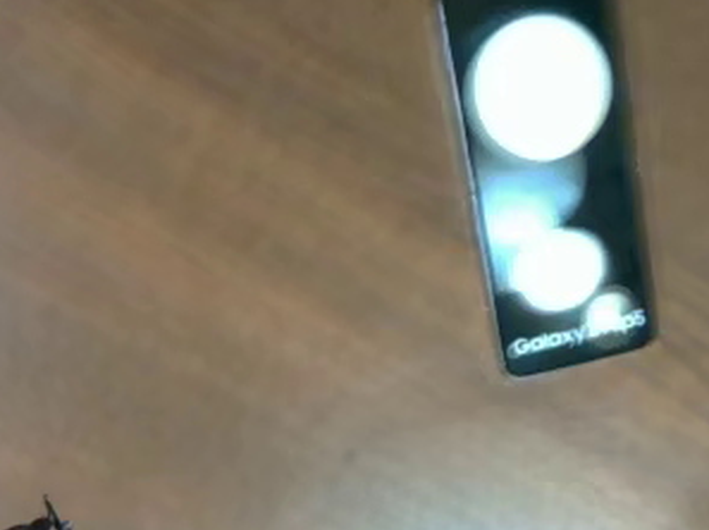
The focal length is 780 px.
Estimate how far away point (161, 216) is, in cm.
30.2
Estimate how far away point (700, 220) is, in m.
0.34
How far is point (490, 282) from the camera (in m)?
0.33
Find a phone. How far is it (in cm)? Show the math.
Position in the image: (528, 17)
Endpoints: (468, 178), (631, 151)
Size in pixels = √((631 - 468)² + (178 - 151)²) = 165 px
Actual size ≈ 7.1 cm
Distance from the camera = focal length × actual size / size in pixels = 780 × 7.1 / 165 = 33.6 cm
